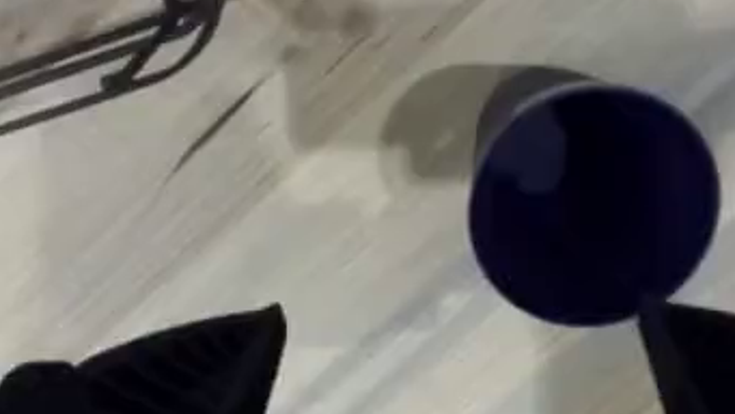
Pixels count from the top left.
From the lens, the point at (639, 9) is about 0.311 m away.
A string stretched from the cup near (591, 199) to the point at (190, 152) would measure 0.165 m.
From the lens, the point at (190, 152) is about 0.337 m away.
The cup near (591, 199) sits 0.304 m from the camera.
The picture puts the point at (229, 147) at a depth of 0.336 m.
